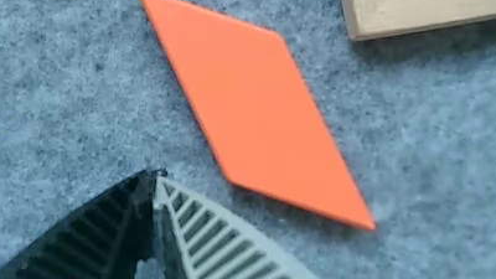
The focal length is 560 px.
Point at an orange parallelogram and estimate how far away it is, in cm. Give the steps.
Position in the image: (257, 113)
Endpoints: (205, 134), (305, 84)
Size in pixels = √((305 - 205)² + (134 - 84)²) = 112 px
Real size ≈ 2.4 cm
Depth = focal length · real size / size in pixels = 560 · 2.4 / 112 = 12.0 cm
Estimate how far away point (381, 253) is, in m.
0.13
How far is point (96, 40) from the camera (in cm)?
13.4
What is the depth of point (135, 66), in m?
0.13
